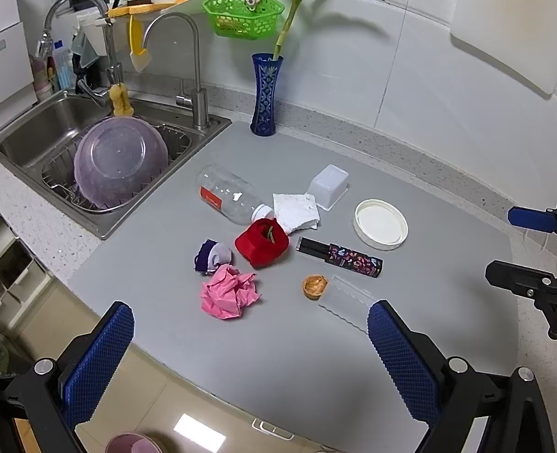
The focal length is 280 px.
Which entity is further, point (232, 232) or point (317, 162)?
point (317, 162)

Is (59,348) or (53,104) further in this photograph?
(59,348)

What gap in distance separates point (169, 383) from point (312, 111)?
3.500 feet

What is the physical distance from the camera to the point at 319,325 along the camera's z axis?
33.7 cm

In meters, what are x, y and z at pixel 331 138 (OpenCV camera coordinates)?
(0.121, -0.195, 0.599)

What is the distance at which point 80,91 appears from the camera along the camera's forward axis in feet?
2.315

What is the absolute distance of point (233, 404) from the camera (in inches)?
10.33

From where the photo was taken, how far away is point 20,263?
0.941m

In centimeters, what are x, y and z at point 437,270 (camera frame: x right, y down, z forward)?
(26.5, 7.2, 41.2)

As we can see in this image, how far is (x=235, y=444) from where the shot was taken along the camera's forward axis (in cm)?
81.4

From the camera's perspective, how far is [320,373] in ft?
0.975

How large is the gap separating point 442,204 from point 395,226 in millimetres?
174

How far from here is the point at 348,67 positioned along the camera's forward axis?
1.583 ft

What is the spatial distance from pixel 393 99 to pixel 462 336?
443mm

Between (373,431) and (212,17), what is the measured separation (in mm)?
677

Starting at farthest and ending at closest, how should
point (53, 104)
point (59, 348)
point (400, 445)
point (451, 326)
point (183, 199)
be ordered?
point (59, 348)
point (53, 104)
point (183, 199)
point (451, 326)
point (400, 445)

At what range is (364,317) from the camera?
0.350 meters

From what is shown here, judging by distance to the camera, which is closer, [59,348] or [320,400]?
[320,400]

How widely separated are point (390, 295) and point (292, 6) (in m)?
0.494

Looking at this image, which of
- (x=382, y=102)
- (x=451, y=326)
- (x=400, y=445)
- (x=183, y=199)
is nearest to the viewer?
(x=400, y=445)

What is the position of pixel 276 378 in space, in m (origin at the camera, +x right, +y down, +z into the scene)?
(0.001, 0.173, 0.288)

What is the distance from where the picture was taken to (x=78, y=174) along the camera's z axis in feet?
1.474

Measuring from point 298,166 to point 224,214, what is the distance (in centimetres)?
18.7
